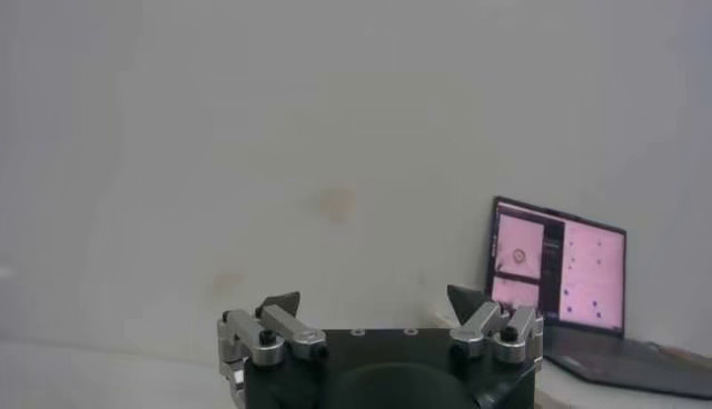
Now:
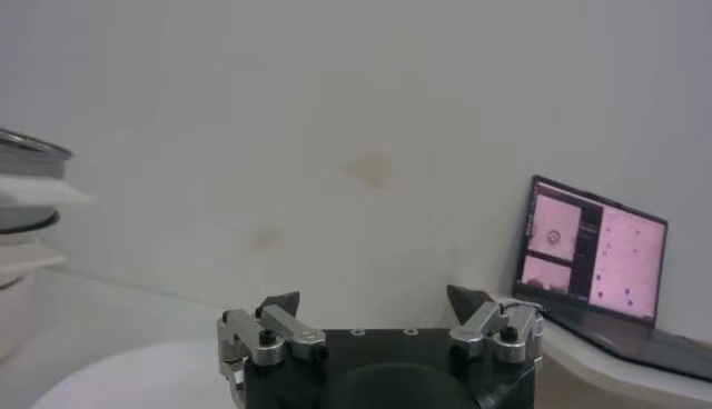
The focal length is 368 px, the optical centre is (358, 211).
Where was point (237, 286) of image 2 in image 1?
[197, 334]
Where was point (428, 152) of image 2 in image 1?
[388, 181]
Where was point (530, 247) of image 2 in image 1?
[496, 268]
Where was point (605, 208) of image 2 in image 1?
[566, 223]
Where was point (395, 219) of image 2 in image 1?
[359, 251]
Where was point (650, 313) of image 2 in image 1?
[618, 324]
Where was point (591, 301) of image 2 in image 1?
[561, 317]
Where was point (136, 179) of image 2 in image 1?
[81, 230]
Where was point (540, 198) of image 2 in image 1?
[502, 218]
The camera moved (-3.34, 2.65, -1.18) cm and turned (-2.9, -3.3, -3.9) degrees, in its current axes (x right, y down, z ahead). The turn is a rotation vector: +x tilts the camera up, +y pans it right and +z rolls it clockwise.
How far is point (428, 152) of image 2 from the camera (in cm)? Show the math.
Match in image 1: (388, 181)
Lens distortion: small
With the camera's turn undone = (388, 181) rotated by (2.9, 3.3, 3.9) degrees = (412, 165)
Disparity in x = 412 − 428 = -16 px
Pixels from centre = 412 − 358 = 54 px
Depth = (focal length × move right − pixels from centre × move ahead) ÷ disparity = (368 × (-3.34) − 54 × (-1.18)) ÷ (-16) = (-1229.12 − (-63.72)) ÷ (-16) = -1165.4 ÷ (-16) = 72.8 cm
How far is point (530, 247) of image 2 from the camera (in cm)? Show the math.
Match in image 1: (496, 268)
Lens distortion: small
With the camera's turn undone = (496, 268) rotated by (2.9, 3.3, 3.9) degrees = (516, 260)
Disparity in x = 516 − 530 = -14 px
Pixels from centre = 516 − 358 = 158 px
Depth = (focal length × move right − pixels from centre × move ahead) ÷ disparity = (368 × (-3.34) − 158 × (-1.18)) ÷ (-14) = (-1229.12 − (-186.44)) ÷ (-14) = -1042.68 ÷ (-14) = 74.5 cm
